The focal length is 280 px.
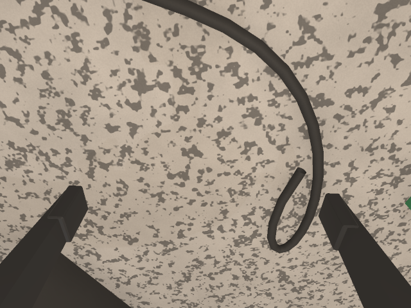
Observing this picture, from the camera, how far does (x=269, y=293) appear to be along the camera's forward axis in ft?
0.909

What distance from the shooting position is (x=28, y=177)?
0.625 feet

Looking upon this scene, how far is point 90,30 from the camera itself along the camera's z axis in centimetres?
13.8

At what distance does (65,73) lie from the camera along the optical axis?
0.150 meters

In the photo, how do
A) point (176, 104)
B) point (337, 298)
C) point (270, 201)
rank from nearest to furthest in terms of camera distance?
point (176, 104) < point (270, 201) < point (337, 298)

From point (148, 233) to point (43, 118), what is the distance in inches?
4.54

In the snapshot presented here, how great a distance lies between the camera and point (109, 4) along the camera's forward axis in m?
0.132

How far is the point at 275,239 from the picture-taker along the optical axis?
0.224m

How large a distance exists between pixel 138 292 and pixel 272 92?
0.231 metres

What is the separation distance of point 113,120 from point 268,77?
0.093 metres

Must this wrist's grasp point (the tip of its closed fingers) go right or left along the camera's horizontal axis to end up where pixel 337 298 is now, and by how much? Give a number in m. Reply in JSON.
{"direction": "right", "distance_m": 0.136}

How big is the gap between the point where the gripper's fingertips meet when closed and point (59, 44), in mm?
108

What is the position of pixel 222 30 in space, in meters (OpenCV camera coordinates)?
(0.008, -0.059, 0.134)

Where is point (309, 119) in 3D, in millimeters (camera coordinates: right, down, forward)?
(60, -20, 161)

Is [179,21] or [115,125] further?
[115,125]

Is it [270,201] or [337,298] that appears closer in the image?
[270,201]

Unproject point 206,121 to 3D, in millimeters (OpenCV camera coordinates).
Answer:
(1, -20, 168)

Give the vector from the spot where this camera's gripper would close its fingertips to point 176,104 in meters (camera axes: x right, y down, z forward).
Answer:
(-0.016, -0.049, 0.042)

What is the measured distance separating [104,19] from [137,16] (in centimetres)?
1.6

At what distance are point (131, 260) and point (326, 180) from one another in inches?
6.89

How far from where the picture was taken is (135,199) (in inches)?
8.00

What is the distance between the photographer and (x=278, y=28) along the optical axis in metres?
0.139

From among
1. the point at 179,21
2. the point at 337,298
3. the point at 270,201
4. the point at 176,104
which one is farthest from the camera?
the point at 337,298

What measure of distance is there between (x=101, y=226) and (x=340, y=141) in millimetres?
185

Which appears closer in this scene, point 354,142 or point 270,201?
point 354,142

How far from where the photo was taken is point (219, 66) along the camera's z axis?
14.9cm
